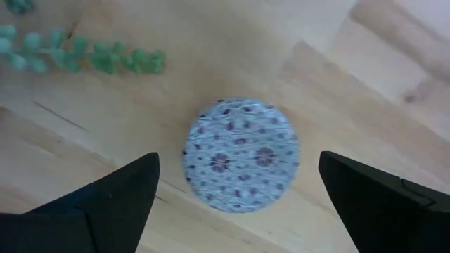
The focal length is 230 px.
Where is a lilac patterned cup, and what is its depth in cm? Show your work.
Location: (241, 155)
Endpoints: (183, 155), (299, 155)
Span in pixels = 299 − 183 = 116 px
True span ≈ 5.9 cm
Distance from the camera = focal length × true span / span in pixels = 230 × 5.9 / 116 = 11.7 cm
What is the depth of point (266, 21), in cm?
14.6
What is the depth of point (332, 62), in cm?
15.4
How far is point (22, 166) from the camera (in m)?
0.146
